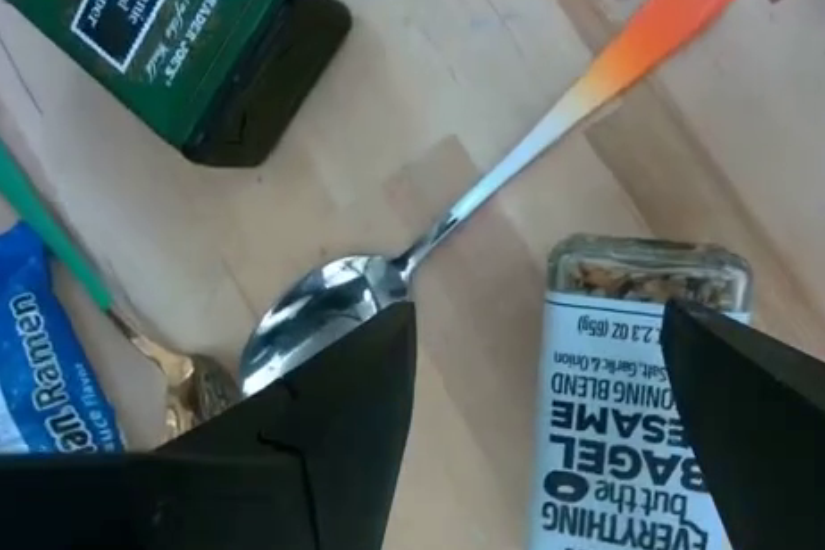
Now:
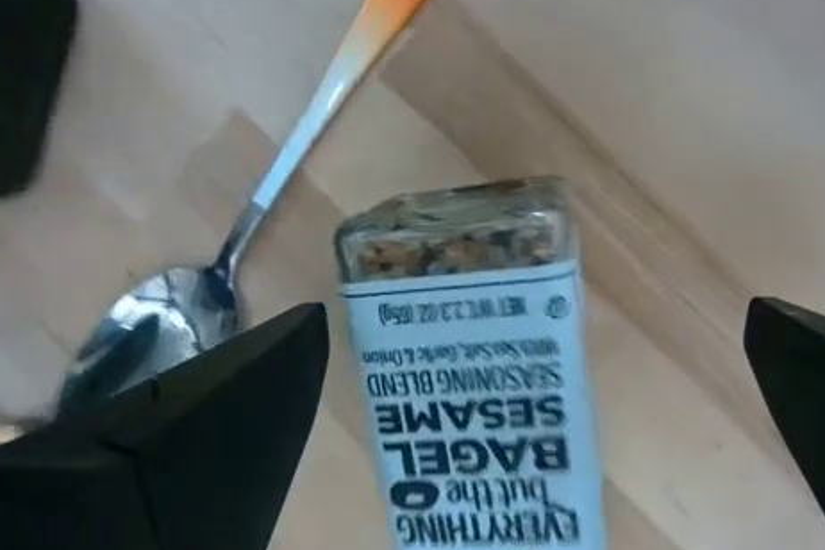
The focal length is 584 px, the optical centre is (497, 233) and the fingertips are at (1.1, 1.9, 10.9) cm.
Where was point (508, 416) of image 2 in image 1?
[667, 434]
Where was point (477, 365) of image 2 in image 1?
[652, 384]
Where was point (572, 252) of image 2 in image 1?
[747, 307]
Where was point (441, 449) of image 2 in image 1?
[601, 450]
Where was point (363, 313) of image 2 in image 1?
[564, 320]
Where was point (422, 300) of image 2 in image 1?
[618, 320]
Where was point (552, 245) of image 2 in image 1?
[733, 298]
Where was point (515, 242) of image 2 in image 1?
[705, 289]
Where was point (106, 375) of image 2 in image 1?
[283, 334]
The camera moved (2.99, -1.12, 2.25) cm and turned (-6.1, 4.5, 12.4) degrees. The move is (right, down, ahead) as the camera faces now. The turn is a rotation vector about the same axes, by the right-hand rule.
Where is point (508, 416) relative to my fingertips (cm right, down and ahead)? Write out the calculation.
In image 1: (667, 434)
Lens distortion: small
Without the rotation = (667, 434) rotated by (6.1, -4.5, -12.4) degrees = (645, 330)
Shift in x = 645 − 508 = 137 px
Pixels from centre = 645 − 497 = 148 px
Depth = (focal length × move right − pixels from centre × move ahead) / shift = (584 × 2.99 − 148 × 2.25) / 137 = (1746.16 − 333) / 137 = 1413.16 / 137 = 10.3 cm
Right of the camera = (x − centre x) × depth / focal length = (508 − 497) × 10.3 / 584 = 0.2 cm
Down from the camera = (y − centre y) × depth / focal length = (416 − 233) × 10.3 / 584 = 3.2 cm
From the fingertips = (right, down, depth) − fingertips = (0.2, 3.2, 10.3) − (1.1, 1.9, 10.9) = (-0.9, 1.3, -0.6) cm
Between the fingers? maybe
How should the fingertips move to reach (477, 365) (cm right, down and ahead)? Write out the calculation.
In image 1: (652, 384)
Lens distortion: small
Without the rotation = (652, 384) rotated by (6.1, -4.5, -12.4) degrees = (623, 287)
Shift in x = 623 − 477 = 146 px
Pixels from centre = 623 − 497 = 126 px
Depth = (focal length × move right − pixels from centre × move ahead) / shift = (584 × 2.99 − 126 × 2.25) / 146 = (1746.16 − 283.5) / 146 = 1462.66 / 146 = 10.0 cm
Right of the camera = (x − centre x) × depth / focal length = (477 − 497) × 10.0 / 584 = -0.3 cm
Down from the camera = (y − centre y) × depth / focal length = (365 − 233) × 10.0 / 584 = 2.3 cm
From the fingertips = (right, down, depth) − fingertips = (-0.3, 2.3, 10.0) − (1.1, 1.9, 10.9) = (-1.4, 0.4, -0.9) cm
Between the fingers? yes
